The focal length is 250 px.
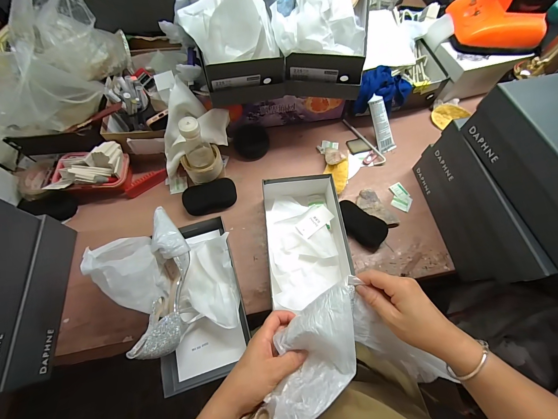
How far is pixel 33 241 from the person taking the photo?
0.484 metres

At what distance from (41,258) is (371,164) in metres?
0.757

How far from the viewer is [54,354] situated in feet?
1.601

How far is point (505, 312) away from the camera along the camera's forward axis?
678 mm

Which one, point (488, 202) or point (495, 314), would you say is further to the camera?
point (495, 314)

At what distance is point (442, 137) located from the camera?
515 millimetres

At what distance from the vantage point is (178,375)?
469 mm

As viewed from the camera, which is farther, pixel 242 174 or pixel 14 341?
pixel 242 174

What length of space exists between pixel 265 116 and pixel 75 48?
434 millimetres

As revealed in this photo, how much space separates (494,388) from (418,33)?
0.820m

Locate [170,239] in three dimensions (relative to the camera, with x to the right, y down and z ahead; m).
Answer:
(-0.211, 0.058, 0.494)

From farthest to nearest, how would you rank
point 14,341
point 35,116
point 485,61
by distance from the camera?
point 485,61
point 35,116
point 14,341

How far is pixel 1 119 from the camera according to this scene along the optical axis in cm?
45.9

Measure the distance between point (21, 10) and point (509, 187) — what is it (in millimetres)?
958

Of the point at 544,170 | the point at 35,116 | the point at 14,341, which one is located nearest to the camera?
the point at 544,170

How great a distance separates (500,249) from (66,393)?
1490mm

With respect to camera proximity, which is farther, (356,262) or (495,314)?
(495,314)

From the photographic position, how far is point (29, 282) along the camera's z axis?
0.458 meters

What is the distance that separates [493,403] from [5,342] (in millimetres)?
688

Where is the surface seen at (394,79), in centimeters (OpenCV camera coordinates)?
(28.9, -32.3, 63.4)

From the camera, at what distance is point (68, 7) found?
550 mm

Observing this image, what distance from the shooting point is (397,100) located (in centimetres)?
66.3

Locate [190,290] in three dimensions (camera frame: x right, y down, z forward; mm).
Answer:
(-177, 163, 509)
